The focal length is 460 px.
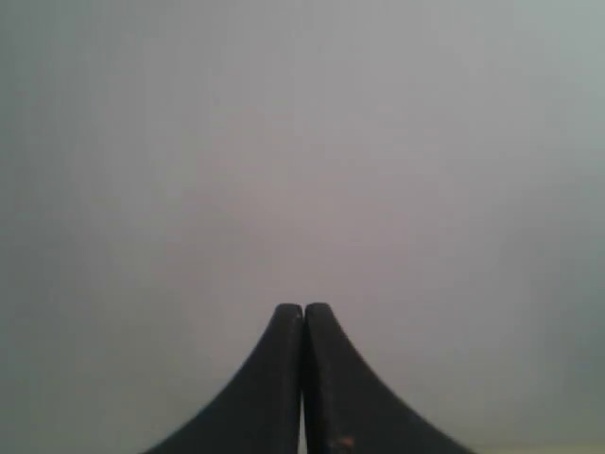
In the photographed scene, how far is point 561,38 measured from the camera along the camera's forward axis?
0.517m

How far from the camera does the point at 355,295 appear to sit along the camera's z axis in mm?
612

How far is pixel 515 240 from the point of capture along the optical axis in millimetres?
572

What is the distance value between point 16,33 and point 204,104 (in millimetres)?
241

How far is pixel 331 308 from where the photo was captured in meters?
0.621

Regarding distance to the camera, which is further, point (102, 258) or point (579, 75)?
point (102, 258)

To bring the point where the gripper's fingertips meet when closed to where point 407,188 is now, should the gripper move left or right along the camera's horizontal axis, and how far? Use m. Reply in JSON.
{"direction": "right", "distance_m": 0.131}

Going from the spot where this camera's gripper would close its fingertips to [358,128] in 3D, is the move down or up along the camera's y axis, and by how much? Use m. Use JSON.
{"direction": "up", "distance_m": 0.129}

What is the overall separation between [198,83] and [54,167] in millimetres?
226

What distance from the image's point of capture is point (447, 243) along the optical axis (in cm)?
58.2

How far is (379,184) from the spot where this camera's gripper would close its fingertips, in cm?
46.8

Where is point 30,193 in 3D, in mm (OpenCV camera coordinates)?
(-361, -21, 628)

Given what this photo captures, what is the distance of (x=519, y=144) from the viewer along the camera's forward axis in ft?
1.793

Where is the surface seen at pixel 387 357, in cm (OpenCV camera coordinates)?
(11.6, 20.1, 63.0)

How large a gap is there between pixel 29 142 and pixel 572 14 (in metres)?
0.665

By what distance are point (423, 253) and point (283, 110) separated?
0.249 m

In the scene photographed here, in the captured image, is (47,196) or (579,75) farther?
(47,196)

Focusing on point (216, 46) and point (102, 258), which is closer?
point (216, 46)

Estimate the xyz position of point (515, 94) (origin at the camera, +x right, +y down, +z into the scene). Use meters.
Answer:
(0.244, -0.130, 0.534)

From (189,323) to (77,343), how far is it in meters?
0.175

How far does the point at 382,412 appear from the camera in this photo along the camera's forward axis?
71mm

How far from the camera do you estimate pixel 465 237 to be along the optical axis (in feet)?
1.896

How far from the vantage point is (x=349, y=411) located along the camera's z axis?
7.1 cm

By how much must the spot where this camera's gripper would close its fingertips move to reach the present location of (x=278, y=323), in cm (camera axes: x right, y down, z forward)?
(-0.5, -0.7, -1.7)

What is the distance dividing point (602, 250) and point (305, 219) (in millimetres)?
358
